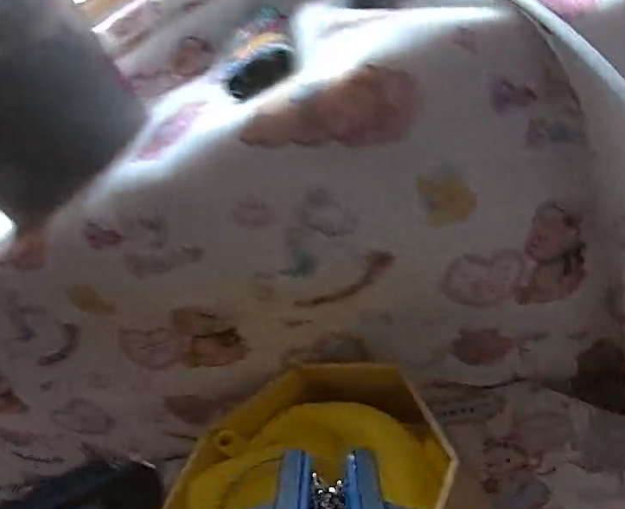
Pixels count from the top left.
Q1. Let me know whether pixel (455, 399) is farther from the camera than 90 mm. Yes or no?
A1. yes

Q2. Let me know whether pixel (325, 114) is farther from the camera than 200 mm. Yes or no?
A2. no

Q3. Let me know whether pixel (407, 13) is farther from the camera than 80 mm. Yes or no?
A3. yes

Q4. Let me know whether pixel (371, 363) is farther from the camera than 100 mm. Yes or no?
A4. yes

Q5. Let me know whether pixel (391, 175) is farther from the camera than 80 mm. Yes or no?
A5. yes

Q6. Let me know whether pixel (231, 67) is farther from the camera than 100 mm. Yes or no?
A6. yes

